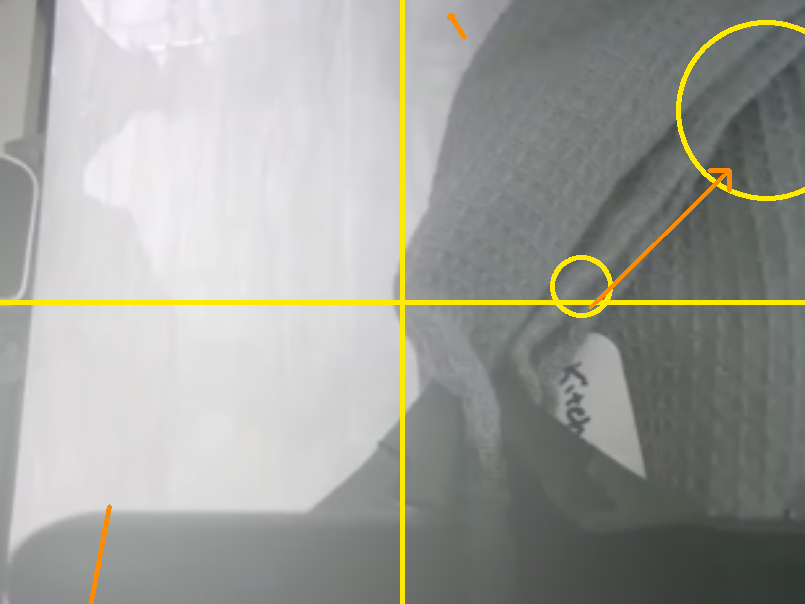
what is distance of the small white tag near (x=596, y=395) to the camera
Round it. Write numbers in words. Ten centimetres
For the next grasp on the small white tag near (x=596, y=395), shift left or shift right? Right
